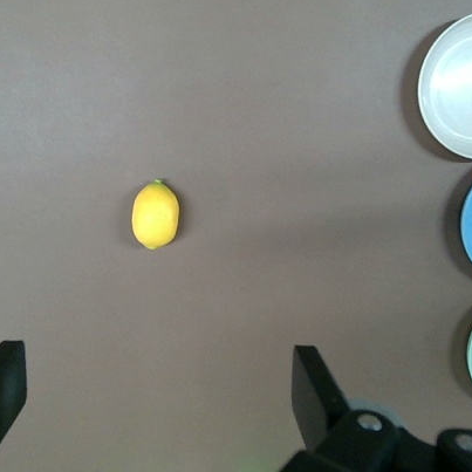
Could you tell me the side and height adjustment to line the gripper up with the lemon at (x=155, y=205) (cm)? A rough figure will do. left 3cm and up 1cm
How far away along the pointing direction is the lemon at (x=155, y=205) from the gripper fingertips (cm)? A rough figure will do. approx. 42cm
